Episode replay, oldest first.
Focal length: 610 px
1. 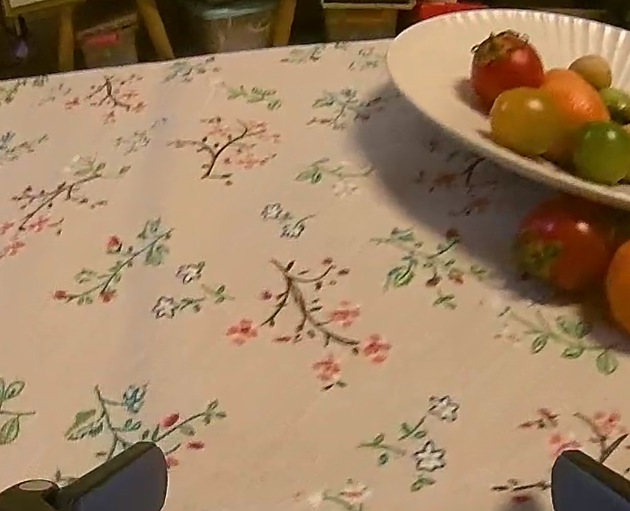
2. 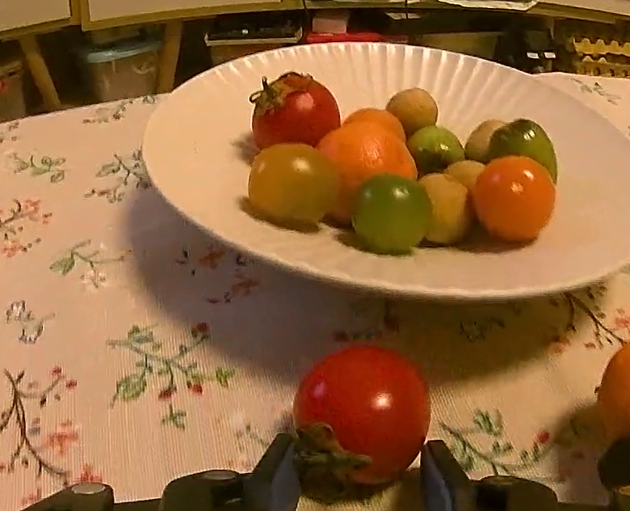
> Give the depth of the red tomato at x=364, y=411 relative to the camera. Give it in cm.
Roughly 14.6 cm.
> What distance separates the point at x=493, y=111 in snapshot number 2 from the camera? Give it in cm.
Roughly 29.5 cm from the viewpoint.
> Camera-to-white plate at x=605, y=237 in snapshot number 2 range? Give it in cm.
About 19.6 cm.
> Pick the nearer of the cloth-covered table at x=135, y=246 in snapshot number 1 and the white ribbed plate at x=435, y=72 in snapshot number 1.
Pretty sure it's the cloth-covered table.
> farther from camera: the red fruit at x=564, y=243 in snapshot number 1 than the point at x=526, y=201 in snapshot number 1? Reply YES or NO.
NO
